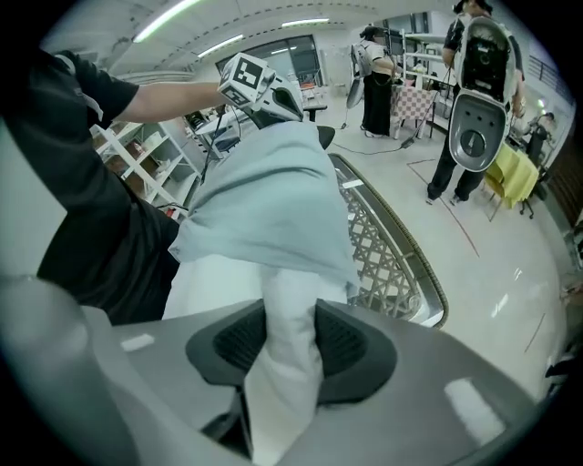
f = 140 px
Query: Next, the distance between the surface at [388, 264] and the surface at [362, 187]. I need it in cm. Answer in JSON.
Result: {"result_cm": 24.0}
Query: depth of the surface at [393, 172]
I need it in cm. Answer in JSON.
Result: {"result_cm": 122.0}
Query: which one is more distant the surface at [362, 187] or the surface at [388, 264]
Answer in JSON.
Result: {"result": "surface at [362, 187]"}
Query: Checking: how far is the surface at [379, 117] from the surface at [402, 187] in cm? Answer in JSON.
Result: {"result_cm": 119.5}
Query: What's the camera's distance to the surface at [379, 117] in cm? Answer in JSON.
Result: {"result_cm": 136.9}
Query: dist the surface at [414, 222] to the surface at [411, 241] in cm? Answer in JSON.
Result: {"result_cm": 99.2}
